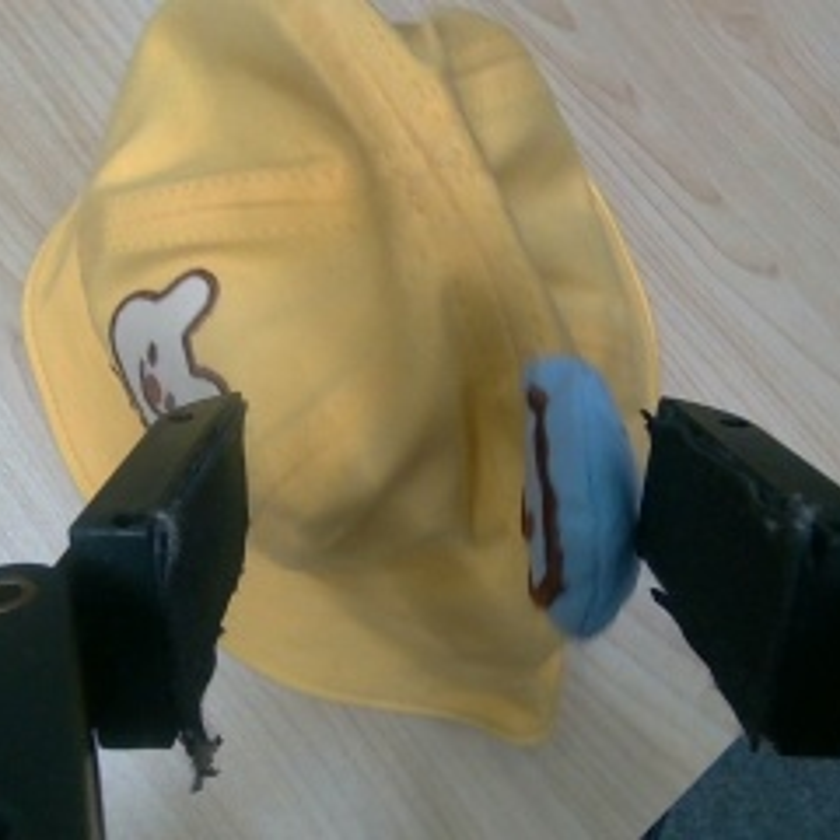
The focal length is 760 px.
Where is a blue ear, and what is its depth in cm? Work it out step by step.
Pixel: (579, 498)
Edges: (581, 362), (581, 635)
Size in the image = 635 - 362 = 273 px
Physical size ≈ 3.6 cm
Distance from the camera = focal length × physical size / size in the image = 760 × 3.6 / 273 = 10.0 cm
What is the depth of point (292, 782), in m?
0.230
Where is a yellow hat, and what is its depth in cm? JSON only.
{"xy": [330, 246], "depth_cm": 15.3}
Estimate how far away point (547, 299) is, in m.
0.125
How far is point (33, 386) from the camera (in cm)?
23.5
